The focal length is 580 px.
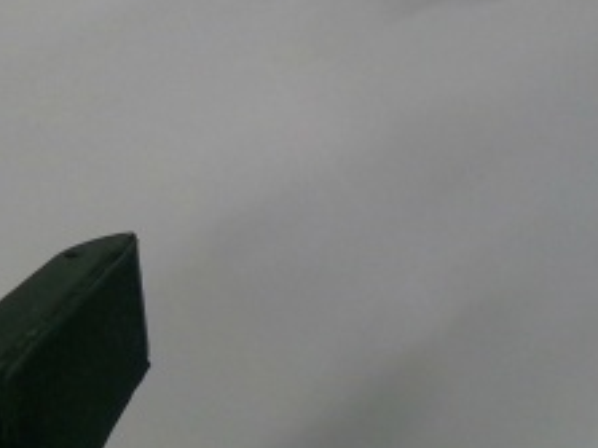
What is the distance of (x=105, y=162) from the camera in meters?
0.22

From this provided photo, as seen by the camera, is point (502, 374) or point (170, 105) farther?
point (170, 105)

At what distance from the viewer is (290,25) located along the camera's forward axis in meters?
0.25

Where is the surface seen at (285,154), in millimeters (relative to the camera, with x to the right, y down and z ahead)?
(-4, -24, 205)

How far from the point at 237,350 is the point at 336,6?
0.517ft

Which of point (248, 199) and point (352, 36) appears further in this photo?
point (352, 36)

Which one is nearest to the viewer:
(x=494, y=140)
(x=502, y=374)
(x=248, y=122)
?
(x=502, y=374)

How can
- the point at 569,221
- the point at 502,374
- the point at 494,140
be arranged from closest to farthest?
the point at 502,374 < the point at 569,221 < the point at 494,140

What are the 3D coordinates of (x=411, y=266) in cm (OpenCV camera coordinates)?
(3.3, 1.3, 17.0)

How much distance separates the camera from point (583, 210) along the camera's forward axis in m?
0.17

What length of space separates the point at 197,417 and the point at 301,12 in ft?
0.57

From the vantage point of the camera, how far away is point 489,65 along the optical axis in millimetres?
214

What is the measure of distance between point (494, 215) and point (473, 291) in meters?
0.03

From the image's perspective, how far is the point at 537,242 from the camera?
168 millimetres

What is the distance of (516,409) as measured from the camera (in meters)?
0.14

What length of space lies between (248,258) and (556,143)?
0.11 meters

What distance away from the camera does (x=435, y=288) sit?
165 mm

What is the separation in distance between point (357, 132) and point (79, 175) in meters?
0.10

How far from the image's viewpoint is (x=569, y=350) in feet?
0.49

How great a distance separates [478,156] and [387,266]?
2.02 inches

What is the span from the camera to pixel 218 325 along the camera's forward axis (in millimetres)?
170

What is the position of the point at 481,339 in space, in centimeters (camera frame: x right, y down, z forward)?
(4.9, 3.1, 15.4)
